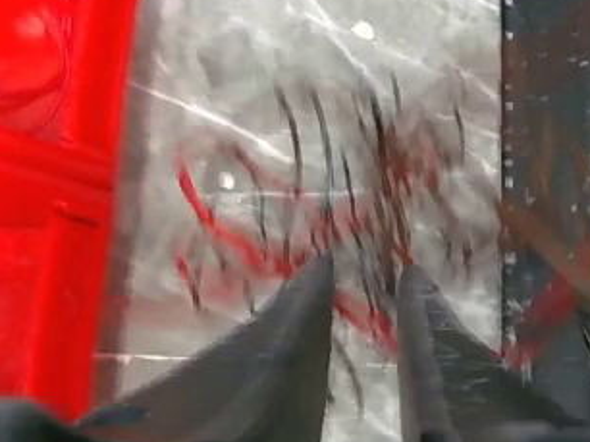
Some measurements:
Question: distance from camera to the surface at (145, 176)?
Options: 24.5 cm | 36.8 cm
Answer: 36.8 cm

Question: From this vantage point, how far off is the surface at (348, 381)?
Options: 60.8 cm | 19.5 cm | 34.4 cm
Answer: 34.4 cm

Question: Camera-to-surface at (423, 22) range?
Options: 60.1 cm | 39.1 cm
Answer: 39.1 cm

Question: Please report the distance between the lens and the surface at (103, 29).
Options: 34.5 cm | 22.5 cm
Answer: 34.5 cm

Question: How far from the surface at (184, 383) is the surface at (145, 176)?
Options: 28.2 cm | 14.2 cm
Answer: 28.2 cm

Question: depth of the surface at (147, 361)
Options: 21.3 cm | 34.7 cm
Answer: 34.7 cm

